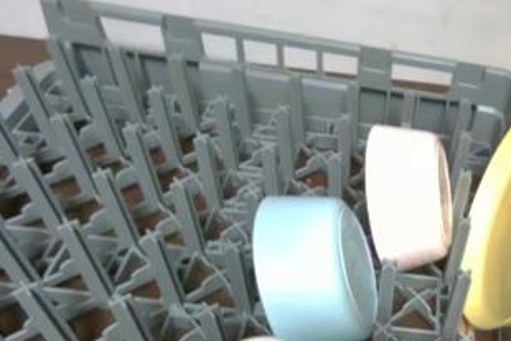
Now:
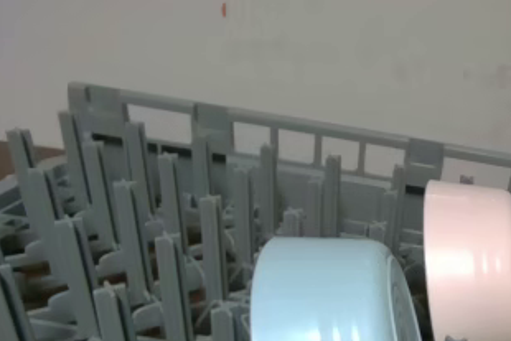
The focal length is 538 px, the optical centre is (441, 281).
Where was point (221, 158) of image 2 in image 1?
[194, 64]
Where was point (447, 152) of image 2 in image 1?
[394, 59]
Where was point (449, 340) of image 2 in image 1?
[385, 260]
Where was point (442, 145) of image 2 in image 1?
[390, 52]
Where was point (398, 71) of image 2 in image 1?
out of view
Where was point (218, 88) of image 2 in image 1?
out of view
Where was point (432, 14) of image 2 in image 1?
out of view
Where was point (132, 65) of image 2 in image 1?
out of view
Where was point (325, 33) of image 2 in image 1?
out of view
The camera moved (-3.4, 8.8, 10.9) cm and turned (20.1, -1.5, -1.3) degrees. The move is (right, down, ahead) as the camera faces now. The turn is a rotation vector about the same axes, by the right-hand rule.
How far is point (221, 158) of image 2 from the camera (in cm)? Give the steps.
Same point in image 1: (194, 64)
Lens distortion: small
With the camera's turn undone = (194, 64) rotated by (-20.1, 1.5, 1.3) degrees = (231, 260)
Disparity in y = 260 - 158 = 102 px
Pixels from centre = 260 - 281 = -21 px
Depth = (focal length * move down - pixels from centre * move ahead) / disparity = (538 * 8.8 - (-21) * 10.9) / 102 = (4734.4 - (-228.9)) / 102 = 4963.3 / 102 = 48.7 cm
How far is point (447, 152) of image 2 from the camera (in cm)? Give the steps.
Same point in image 1: (394, 59)
Lens distortion: small
With the camera's turn undone = (394, 59) rotated by (-20.1, 1.5, 1.3) degrees = (414, 259)
Disparity in y = 259 - 152 = 107 px
Pixels from centre = 259 - 281 = -22 px
Depth = (focal length * move down - pixels from centre * move ahead) / disparity = (538 * 8.8 - (-22) * 10.9) / 107 = (4734.4 - (-239.8)) / 107 = 4974.2 / 107 = 46.5 cm
